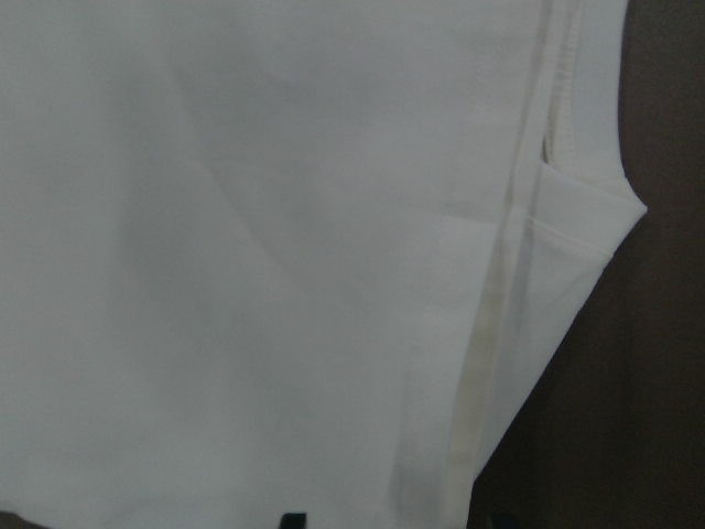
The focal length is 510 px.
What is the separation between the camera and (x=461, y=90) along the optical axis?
20.4cm

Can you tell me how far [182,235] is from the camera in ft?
0.659

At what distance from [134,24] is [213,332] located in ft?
0.434

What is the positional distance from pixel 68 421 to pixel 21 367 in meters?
0.029

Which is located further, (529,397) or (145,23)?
(145,23)

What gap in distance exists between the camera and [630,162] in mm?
198

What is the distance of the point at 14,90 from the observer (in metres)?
0.211

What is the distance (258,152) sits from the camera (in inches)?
8.03

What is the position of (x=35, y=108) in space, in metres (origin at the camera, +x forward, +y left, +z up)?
(0.209, 0.131, 0.064)

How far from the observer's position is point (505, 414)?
0.619 ft

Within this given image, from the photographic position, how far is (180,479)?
189 mm

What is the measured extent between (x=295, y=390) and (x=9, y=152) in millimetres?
152

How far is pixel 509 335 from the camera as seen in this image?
0.192 metres

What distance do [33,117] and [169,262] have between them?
0.085 meters

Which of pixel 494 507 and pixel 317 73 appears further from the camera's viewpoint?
pixel 317 73

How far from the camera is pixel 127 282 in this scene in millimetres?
199

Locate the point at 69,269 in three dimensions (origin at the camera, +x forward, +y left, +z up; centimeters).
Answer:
(20.1, 11.2, -0.3)

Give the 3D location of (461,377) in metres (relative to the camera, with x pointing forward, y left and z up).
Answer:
(0.191, -0.040, -0.043)

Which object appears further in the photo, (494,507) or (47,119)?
(47,119)

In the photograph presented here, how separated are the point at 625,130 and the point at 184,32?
0.597ft

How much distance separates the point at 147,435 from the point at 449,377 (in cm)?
11.6
